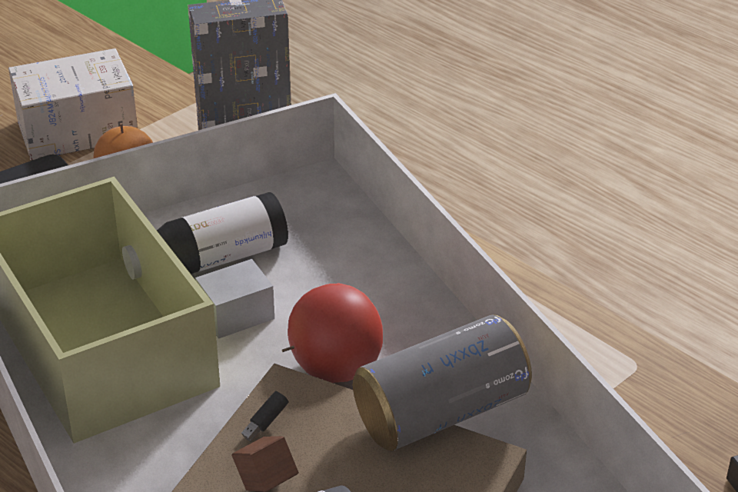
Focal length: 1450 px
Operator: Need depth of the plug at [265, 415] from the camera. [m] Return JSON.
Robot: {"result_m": 1.09}
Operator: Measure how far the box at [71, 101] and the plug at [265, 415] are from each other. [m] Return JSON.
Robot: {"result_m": 0.48}
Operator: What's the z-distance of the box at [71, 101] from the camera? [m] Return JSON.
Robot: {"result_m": 1.42}
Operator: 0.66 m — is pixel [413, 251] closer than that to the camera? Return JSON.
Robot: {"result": false}
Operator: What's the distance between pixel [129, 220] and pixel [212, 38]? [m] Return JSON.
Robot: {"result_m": 0.21}
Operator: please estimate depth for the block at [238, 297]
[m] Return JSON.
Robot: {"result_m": 1.22}
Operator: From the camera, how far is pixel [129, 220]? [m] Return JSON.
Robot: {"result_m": 1.25}
